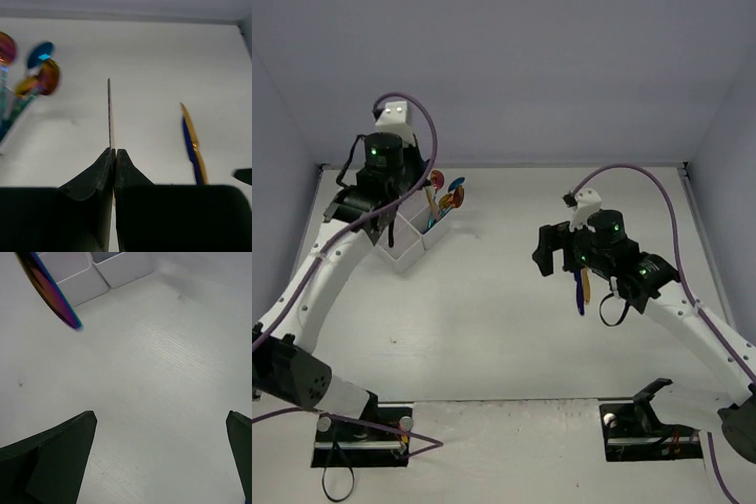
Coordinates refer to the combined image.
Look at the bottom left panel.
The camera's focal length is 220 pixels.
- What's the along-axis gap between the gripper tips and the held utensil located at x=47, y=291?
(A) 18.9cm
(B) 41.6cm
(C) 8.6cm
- C
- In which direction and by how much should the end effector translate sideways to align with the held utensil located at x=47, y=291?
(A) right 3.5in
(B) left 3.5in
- B
